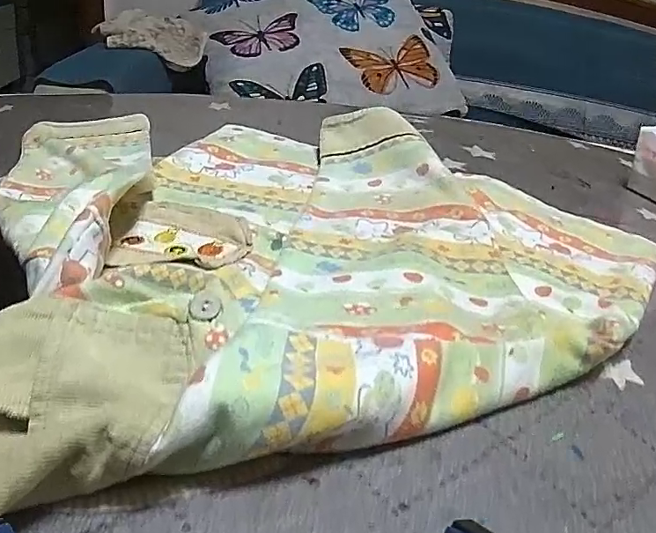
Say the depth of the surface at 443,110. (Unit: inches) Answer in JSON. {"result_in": 62.5}
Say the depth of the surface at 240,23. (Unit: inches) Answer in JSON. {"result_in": 62.7}
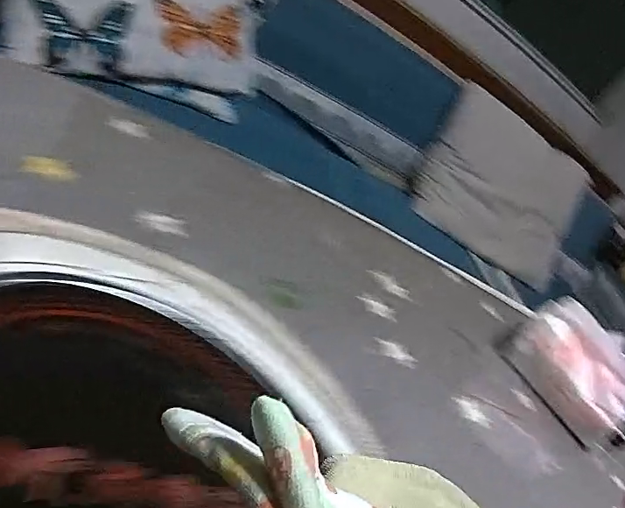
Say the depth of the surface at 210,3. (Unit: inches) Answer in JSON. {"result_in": 56.7}
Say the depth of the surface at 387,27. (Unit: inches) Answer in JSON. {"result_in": 80.5}
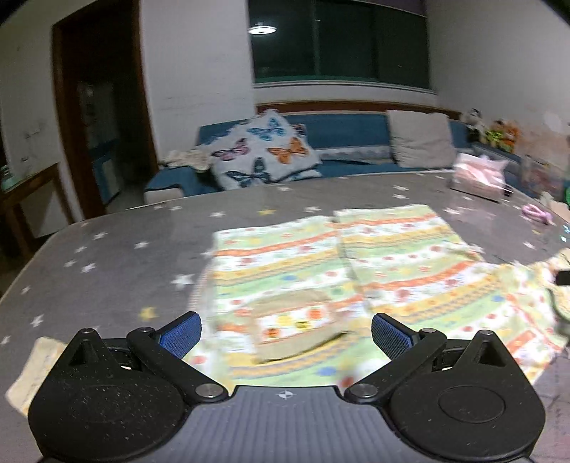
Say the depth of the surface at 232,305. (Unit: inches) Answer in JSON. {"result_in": 10.2}
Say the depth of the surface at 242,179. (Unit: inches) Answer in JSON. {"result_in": 54.6}
